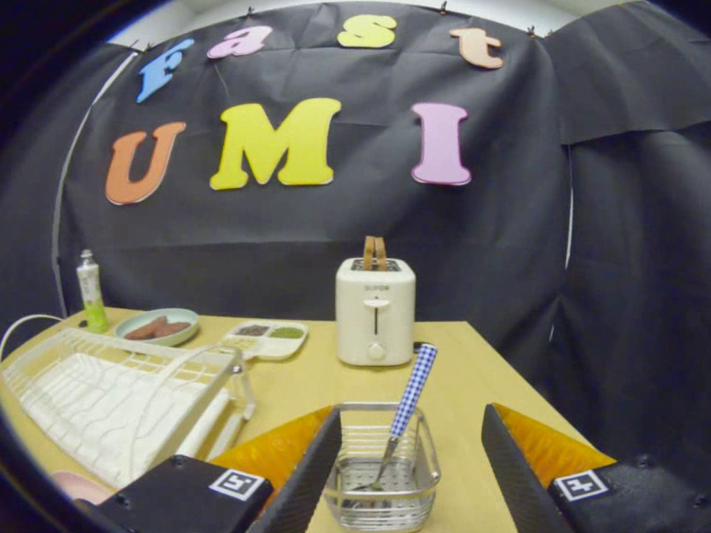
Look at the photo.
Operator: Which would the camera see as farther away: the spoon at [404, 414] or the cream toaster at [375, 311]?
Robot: The cream toaster is further away.
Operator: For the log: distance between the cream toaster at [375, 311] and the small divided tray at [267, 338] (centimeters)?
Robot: Around 24.1 cm.
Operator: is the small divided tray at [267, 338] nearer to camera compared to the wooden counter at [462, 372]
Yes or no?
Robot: No
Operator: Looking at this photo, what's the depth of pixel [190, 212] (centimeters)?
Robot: About 73.3 cm.
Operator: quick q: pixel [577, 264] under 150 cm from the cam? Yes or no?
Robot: Yes
